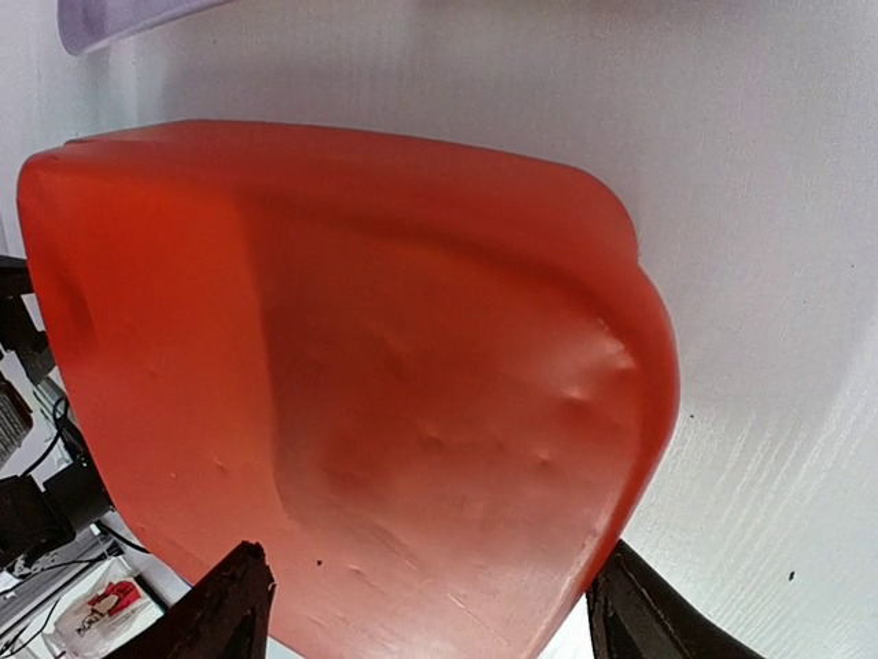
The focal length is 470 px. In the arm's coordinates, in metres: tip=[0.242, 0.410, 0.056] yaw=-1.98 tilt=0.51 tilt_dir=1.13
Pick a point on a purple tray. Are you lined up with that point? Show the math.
Purple tray: pixel (89, 24)
Going straight down, the gripper lands at: (426, 570)
Error right in the image ≈ -0.222 m
Error up in the image ≈ 0.160 m
Image right, in the arm's axes = (cos(yaw), sin(yaw)) = (cos(-1.98), sin(-1.98)) = (-0.398, -0.917)
Image up, in the arm's axes = (-sin(yaw), cos(yaw)) = (0.917, -0.398)
Move = error right · image right + error up · image up = -0.222 · (-0.398, -0.917) + 0.160 · (0.917, -0.398) = (0.235, 0.140) m
Target = tip + move = (0.242, 0.410) + (0.235, 0.140) = (0.477, 0.550) m
Length of the move = √(0.235² + 0.140²) = 0.274 m
Lined up (within 0.02 m)? 0.274 ≥ 0.02, so no
